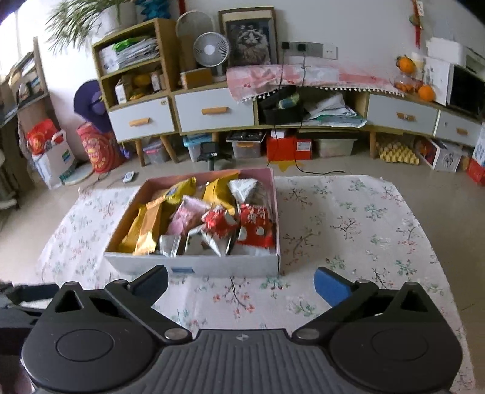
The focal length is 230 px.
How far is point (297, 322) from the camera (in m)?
0.234
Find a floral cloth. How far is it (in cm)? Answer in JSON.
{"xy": [354, 226], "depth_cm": 33.4}
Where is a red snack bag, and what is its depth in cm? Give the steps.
Position in the image: (256, 226)
Endpoints: (255, 246), (259, 206)
Span in the image = sqrt((259 - 255)^2 + (246 - 206)^2) = 40 px
True span ≈ 5.2 cm
Distance = focal length * true span / span in the image = 230 * 5.2 / 40 = 29.9 cm
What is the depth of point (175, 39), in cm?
82.9
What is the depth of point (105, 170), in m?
1.238
